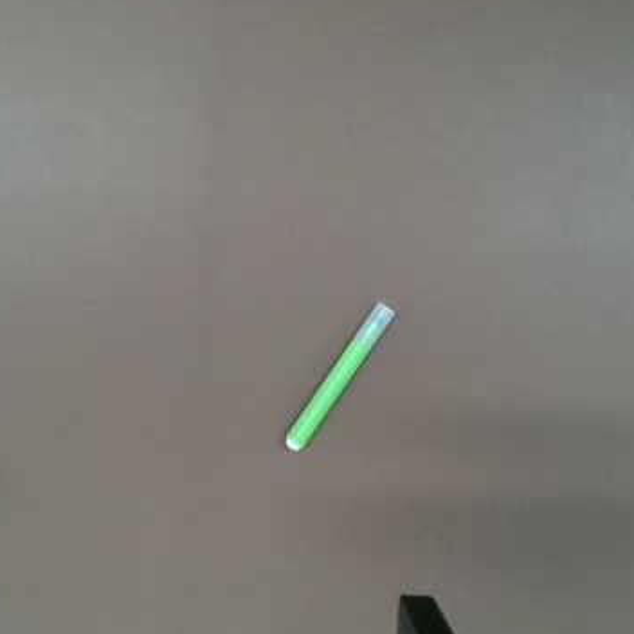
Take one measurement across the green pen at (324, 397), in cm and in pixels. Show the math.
Real size ≈ 13.3 cm
Edge pixels: (290, 448), (388, 306)
Apparent size = sqrt((388 - 290)^2 + (448 - 306)^2) = 173 px
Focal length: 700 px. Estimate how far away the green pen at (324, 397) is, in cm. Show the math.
Depth = focal length * real size / apparent size = 700 * 13.3 / 173 = 53.8 cm
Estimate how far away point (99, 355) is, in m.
0.549
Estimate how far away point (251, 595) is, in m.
0.577
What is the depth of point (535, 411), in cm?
54.6
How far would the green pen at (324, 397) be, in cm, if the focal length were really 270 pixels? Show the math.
Depth = focal length * real size / apparent size = 270 * 13.3 / 173 = 20.8 cm
